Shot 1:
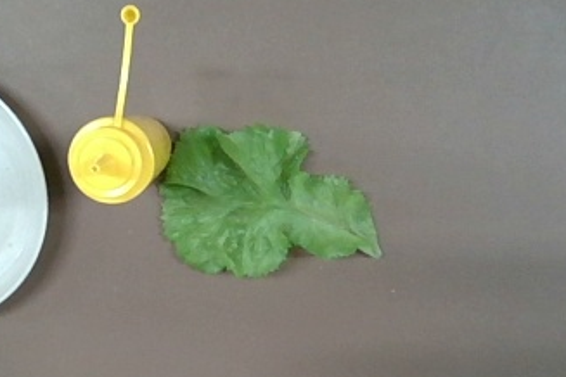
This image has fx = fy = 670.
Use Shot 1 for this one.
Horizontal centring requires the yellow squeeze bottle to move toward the right.
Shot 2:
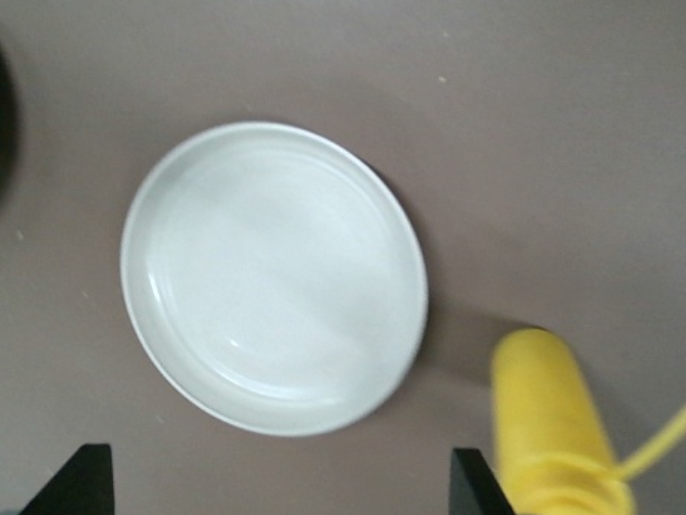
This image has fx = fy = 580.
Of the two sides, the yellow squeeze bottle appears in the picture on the right.
